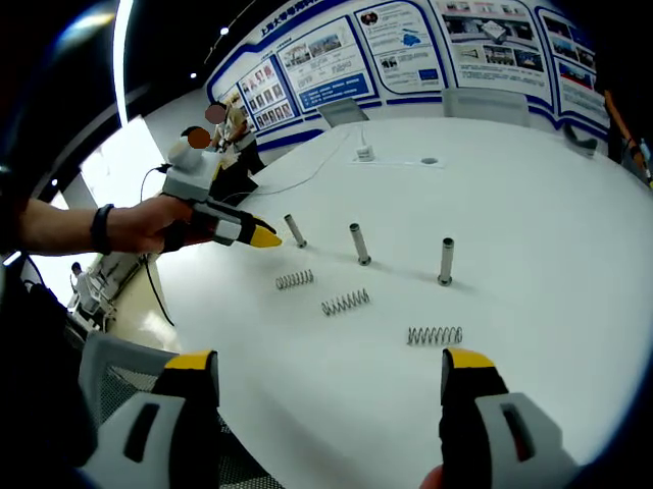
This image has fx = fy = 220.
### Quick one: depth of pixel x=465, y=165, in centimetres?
37.5 cm

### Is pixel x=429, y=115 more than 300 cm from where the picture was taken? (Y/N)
N

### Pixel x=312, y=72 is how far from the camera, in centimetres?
192.4 cm

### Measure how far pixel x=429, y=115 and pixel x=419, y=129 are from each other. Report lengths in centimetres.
148.9 cm

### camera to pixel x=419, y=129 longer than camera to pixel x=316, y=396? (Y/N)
Y

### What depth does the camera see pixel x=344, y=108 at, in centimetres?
147.1 cm

